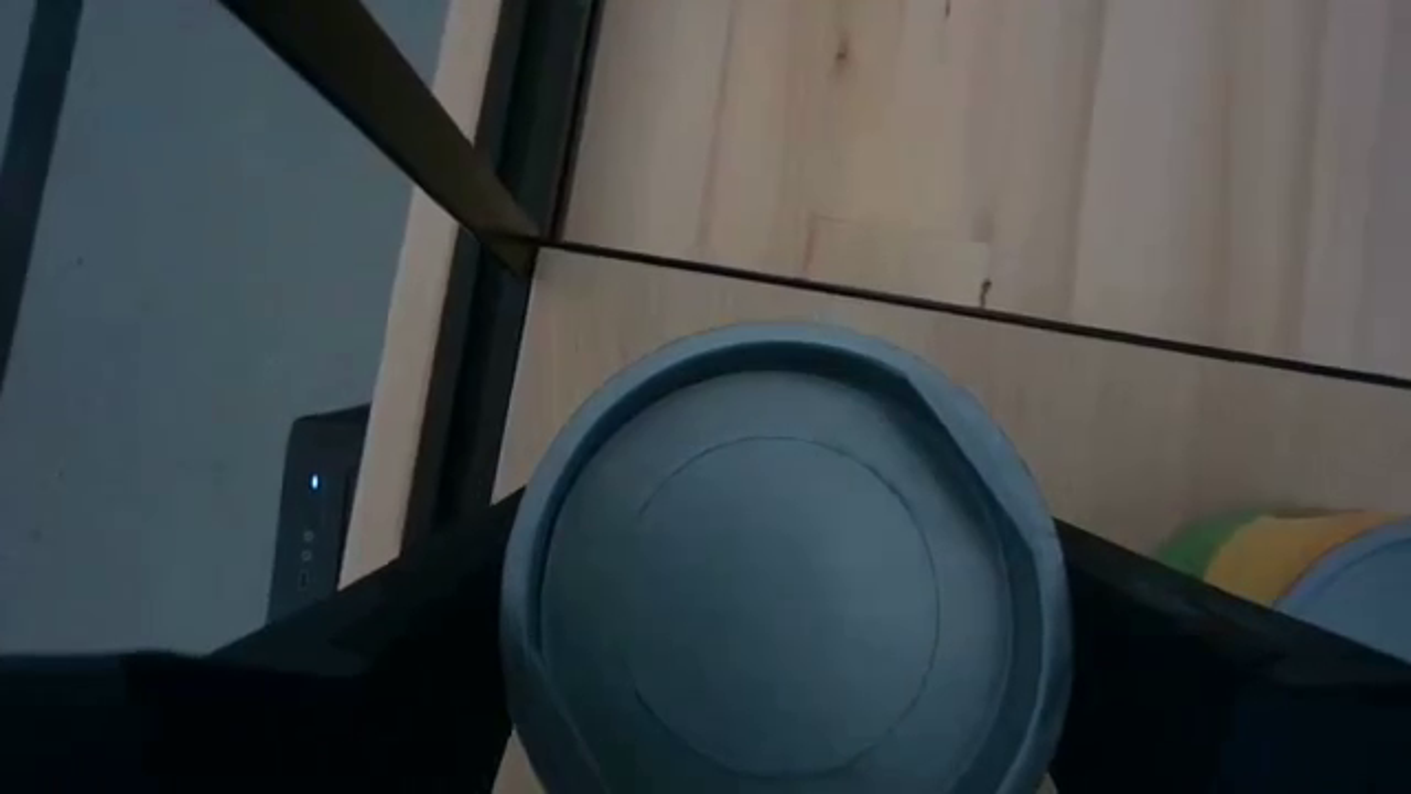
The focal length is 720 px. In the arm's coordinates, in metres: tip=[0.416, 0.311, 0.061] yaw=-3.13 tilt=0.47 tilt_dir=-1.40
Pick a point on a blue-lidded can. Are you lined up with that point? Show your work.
Blue-lidded can: at (785, 561)
Spot straight below the gripper: (776, 529)
Gap right in the picture ~ 0.001 m
Gap up in the picture ~ -0.002 m
Picture right, in the arm's axes = (cos(yaw), sin(yaw)) = (cos(-3.13), sin(-3.13)) = (-1.000, -0.012)
Picture up, in the arm's axes = (-sin(yaw), cos(yaw)) = (0.012, -1.000)
Move = gap right * picture right + gap up * picture up = 0.001 * (-1.000, -0.012) + (-0.002) * (0.012, -1.000) = (-0.001, 0.002) m
Target = tip + move = (0.416, 0.311) + (-0.001, 0.002) = (0.415, 0.313) m
Length of the move = sqrt((-0.001)**2 + 0.002**2) = 0.002 m
Lined up (within 0.02 m)? 0.002 < 0.02, so yes
